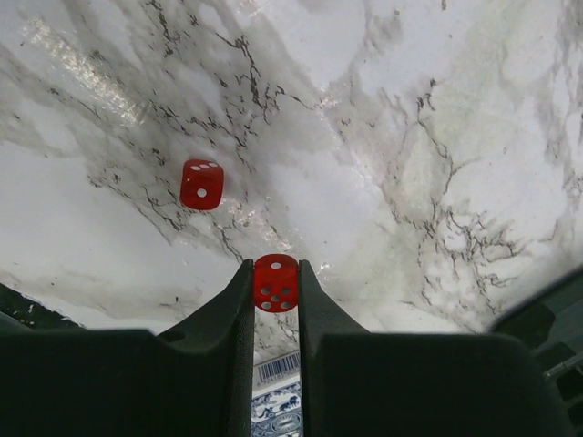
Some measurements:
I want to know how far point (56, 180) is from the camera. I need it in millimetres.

Somewhere near 152 mm.

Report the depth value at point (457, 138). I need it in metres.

Around 0.190 m.

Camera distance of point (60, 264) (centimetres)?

I'd estimate 17.1 cm.

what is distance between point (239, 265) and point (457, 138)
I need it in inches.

Somewhere around 5.4 in.

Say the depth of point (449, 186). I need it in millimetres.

Roughly 204 mm.

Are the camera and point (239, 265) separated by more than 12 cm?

yes

